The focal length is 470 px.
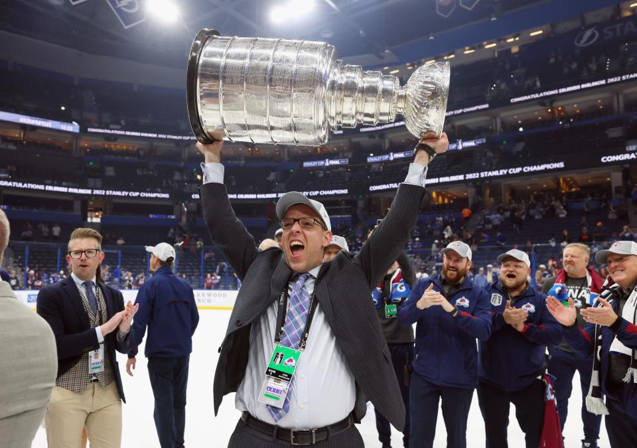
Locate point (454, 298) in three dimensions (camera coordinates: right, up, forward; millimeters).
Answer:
(1023, -565, 3541)

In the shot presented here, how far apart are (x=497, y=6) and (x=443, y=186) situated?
975 centimetres

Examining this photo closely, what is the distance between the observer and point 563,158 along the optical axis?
22766 mm

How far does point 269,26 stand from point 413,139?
12223 millimetres

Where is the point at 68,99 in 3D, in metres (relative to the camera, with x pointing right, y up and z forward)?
(-16.60, 8.27, 31.12)

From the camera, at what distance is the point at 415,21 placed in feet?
84.4

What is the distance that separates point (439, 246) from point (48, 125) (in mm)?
24636

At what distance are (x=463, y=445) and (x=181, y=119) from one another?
3432cm

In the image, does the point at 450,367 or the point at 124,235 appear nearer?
the point at 450,367

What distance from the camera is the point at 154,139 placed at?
106ft

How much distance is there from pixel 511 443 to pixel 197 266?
14.1 metres

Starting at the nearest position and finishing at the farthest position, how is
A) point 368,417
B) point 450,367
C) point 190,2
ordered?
point 450,367
point 368,417
point 190,2

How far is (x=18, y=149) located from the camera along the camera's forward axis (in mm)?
28219

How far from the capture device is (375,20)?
2544 centimetres

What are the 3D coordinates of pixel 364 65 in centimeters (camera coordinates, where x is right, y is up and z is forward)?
(307, 1055, 3125)

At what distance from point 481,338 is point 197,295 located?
13.5 meters

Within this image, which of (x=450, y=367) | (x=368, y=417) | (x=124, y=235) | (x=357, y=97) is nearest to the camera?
(x=357, y=97)

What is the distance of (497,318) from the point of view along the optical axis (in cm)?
349

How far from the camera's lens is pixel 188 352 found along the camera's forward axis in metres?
3.91

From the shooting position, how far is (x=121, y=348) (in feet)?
9.88

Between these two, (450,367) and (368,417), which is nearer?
(450,367)

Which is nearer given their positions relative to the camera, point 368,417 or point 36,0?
point 368,417

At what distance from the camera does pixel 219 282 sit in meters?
16.1
